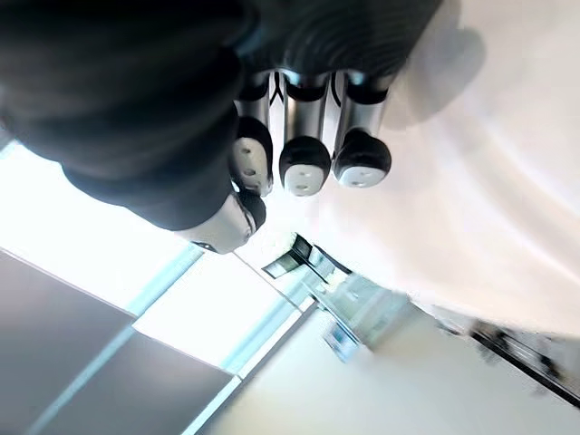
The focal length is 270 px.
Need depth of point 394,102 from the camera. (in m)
0.140
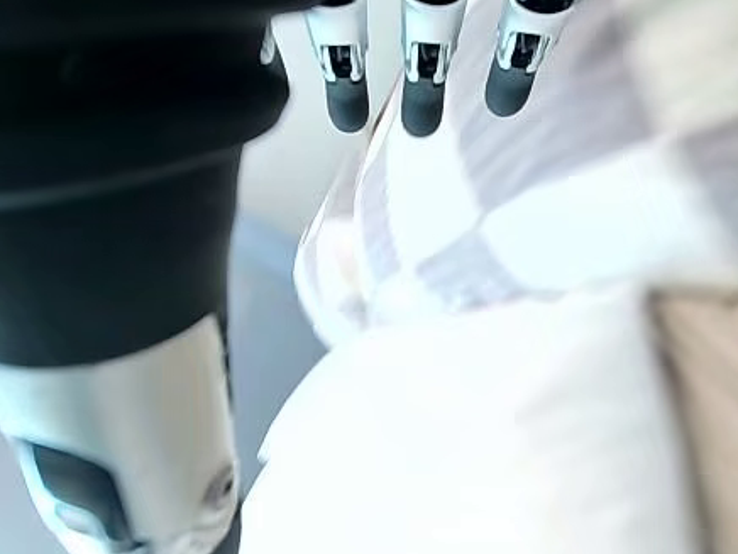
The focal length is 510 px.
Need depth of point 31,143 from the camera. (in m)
0.047
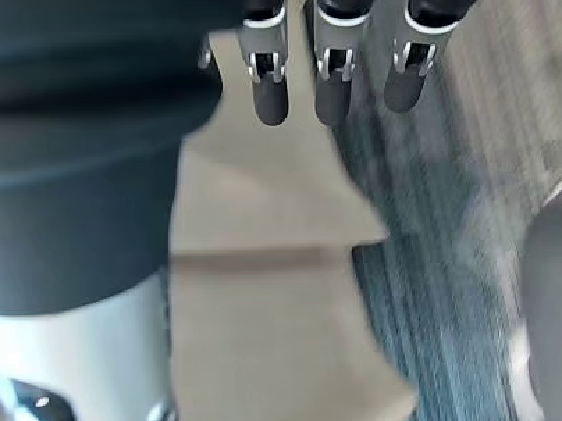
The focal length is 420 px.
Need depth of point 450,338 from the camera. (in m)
0.601
